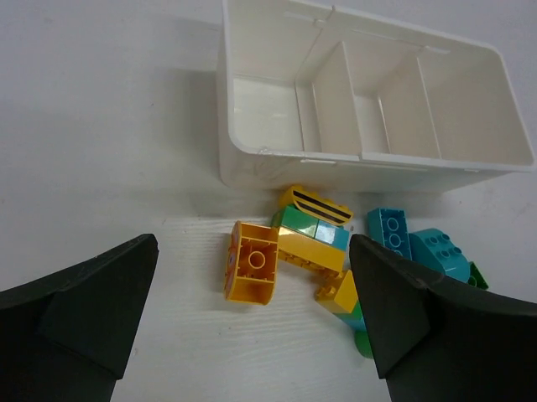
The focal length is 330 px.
Distance from the fingertips to the yellow brick seen at (252, 266): 0.097 m.
